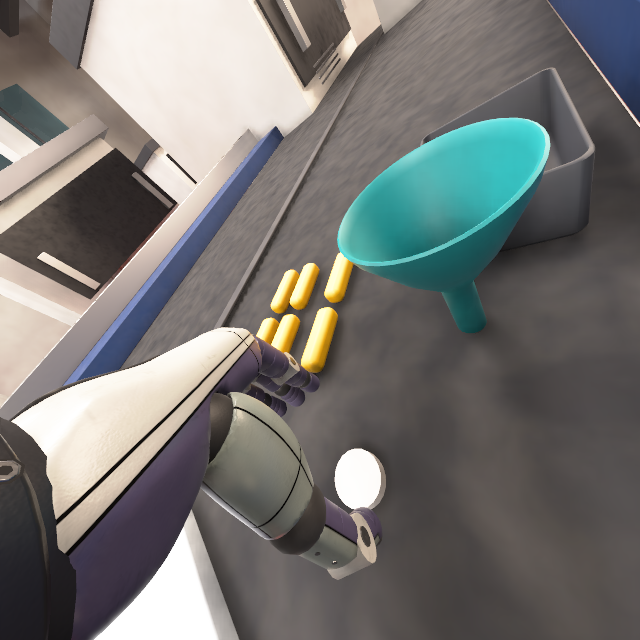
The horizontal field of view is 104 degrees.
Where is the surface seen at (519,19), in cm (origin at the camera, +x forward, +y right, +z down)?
(44.4, 35.4, -53.3)

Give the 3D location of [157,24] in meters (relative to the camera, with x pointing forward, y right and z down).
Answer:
(1.178, -0.764, -1.390)

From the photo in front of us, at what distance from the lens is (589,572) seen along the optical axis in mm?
105

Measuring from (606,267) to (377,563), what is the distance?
0.761 feet

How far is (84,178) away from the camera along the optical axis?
1942mm

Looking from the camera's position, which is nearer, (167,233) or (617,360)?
(617,360)

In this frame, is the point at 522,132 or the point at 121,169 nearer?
the point at 522,132

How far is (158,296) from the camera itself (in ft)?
2.80

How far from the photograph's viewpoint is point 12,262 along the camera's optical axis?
5.689 ft

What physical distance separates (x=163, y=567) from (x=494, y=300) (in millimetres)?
353

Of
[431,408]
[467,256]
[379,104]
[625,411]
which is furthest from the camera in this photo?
[379,104]

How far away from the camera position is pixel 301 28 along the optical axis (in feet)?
3.90

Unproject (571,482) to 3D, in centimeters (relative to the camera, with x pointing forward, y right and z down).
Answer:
(12.1, 12.1, 7.8)

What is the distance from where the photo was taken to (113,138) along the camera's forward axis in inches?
182.60

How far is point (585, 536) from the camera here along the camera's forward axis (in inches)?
4.33

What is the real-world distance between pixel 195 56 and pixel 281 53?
44.9 centimetres

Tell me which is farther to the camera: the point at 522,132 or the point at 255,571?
the point at 255,571

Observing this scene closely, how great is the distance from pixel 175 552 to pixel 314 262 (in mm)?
363

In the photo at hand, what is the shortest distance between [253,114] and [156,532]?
5.954ft

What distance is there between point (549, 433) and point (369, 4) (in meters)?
4.88

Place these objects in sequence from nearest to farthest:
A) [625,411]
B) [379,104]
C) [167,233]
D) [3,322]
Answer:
1. [625,411]
2. [379,104]
3. [167,233]
4. [3,322]

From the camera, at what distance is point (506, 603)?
112 mm

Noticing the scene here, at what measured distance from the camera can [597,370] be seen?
5.38 inches
